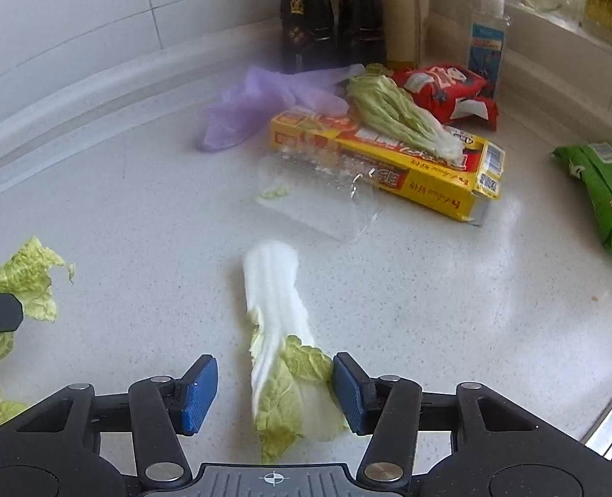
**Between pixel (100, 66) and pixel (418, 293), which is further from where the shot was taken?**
pixel (100, 66)

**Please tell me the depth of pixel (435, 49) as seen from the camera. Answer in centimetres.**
approximately 36.4 centimetres

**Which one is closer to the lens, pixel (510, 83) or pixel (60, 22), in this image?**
pixel (60, 22)

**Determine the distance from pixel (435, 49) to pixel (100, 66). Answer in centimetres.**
approximately 35.5 centimetres

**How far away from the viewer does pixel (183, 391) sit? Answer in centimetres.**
approximately 9.3 centimetres

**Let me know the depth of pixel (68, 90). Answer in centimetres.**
approximately 29.5 centimetres

